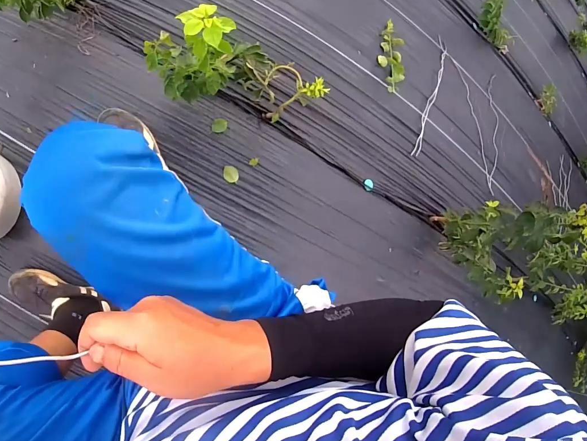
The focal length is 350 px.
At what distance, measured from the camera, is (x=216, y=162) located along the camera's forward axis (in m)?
0.759

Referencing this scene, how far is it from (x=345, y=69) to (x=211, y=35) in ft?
1.997

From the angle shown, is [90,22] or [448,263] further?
[448,263]

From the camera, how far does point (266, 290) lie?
1.363ft

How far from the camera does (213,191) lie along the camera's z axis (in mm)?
765

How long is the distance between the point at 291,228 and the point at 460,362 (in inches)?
25.13

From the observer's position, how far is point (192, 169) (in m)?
0.739

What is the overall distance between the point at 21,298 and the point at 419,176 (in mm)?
1064

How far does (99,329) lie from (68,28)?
0.758 metres

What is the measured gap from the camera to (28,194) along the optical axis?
0.249m

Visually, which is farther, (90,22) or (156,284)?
(90,22)

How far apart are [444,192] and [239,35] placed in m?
0.747

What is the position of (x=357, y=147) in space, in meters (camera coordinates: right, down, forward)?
(0.173, -0.188, 0.901)

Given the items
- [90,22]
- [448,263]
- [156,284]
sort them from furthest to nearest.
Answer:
[448,263], [90,22], [156,284]

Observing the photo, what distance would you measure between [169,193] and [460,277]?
0.985 m

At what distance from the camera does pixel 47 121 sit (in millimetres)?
599

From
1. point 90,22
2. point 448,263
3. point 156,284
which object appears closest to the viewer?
point 156,284

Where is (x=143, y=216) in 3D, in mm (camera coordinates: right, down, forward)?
(-130, -2, 285)

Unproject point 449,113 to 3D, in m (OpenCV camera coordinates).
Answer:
(0.536, -0.332, 1.043)

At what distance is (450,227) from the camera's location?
89.3 centimetres

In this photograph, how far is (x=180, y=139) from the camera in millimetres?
726

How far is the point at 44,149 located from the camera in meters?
0.250
